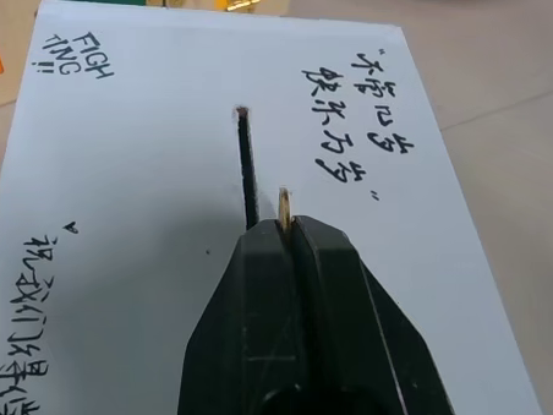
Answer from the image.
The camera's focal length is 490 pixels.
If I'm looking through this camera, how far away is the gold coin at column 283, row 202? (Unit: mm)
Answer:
114 mm
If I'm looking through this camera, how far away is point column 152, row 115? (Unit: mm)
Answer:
126 mm
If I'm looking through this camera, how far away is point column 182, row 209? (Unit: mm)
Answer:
114 mm
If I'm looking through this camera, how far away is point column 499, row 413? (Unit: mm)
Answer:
105 mm
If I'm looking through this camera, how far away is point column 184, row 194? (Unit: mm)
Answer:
117 mm
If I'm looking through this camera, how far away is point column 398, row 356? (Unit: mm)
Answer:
64 mm
